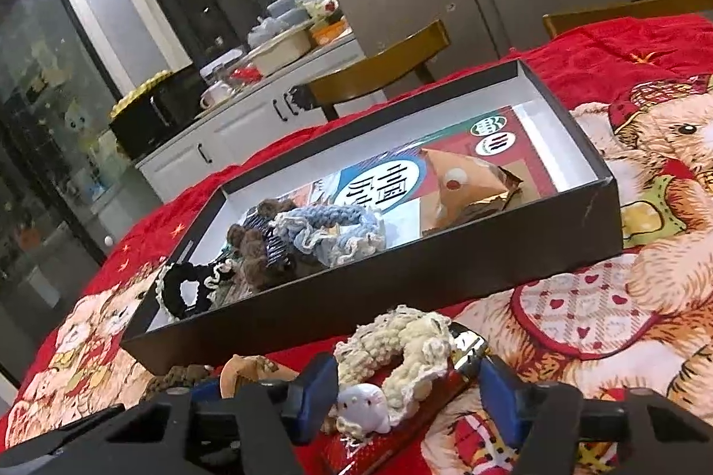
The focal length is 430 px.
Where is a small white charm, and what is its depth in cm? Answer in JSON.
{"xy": [360, 405], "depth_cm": 13.8}
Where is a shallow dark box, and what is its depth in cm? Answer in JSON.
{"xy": [568, 231], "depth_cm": 17.5}
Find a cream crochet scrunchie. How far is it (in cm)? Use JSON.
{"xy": [408, 332], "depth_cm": 15.9}
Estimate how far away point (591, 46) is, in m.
0.39
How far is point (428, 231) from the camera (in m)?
0.25
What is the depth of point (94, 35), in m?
1.72
